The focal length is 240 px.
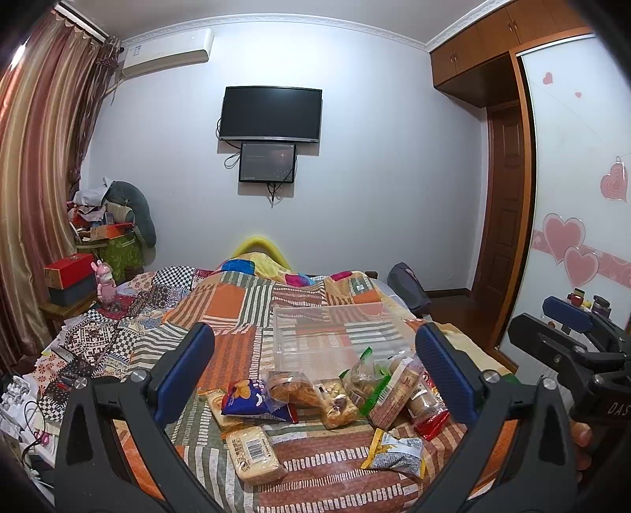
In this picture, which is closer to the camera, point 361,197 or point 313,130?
point 313,130

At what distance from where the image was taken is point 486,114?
1.728m

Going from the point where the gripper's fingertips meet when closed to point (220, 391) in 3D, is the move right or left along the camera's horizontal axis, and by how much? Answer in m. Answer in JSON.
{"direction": "left", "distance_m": 0.154}

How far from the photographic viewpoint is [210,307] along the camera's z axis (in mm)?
745

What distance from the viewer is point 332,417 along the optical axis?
27.6 cm

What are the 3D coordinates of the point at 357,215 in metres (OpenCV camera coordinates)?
(0.321, -0.312, 1.859)

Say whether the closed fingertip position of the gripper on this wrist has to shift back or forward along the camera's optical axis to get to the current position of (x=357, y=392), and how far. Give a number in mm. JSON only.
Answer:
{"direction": "forward", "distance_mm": 176}

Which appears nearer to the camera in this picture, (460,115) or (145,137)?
(145,137)

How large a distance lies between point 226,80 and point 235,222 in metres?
1.150

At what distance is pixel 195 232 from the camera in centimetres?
168.3

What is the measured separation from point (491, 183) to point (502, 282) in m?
0.959

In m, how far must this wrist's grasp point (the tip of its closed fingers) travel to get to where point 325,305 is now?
0.722

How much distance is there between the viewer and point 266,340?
0.516 m

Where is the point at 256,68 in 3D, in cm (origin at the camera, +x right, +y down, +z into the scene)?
(-46.1, -144.6, 143.3)

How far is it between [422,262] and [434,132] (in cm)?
120.2

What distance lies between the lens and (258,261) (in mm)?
1074

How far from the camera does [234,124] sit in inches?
58.06

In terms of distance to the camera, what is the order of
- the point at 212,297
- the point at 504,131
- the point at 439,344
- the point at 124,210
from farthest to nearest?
the point at 504,131
the point at 124,210
the point at 212,297
the point at 439,344

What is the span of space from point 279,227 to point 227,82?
4.090 feet

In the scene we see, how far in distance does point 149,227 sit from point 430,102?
101.91 inches

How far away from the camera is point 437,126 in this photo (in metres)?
1.761

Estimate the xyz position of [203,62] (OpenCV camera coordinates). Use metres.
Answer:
(-0.908, -1.549, 1.331)

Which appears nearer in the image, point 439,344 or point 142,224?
point 439,344

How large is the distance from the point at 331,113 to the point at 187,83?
1.200 m

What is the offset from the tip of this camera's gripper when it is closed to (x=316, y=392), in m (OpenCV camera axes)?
(0.002, 0.166, 0.186)

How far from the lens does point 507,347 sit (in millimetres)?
1038

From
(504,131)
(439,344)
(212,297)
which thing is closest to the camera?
(439,344)
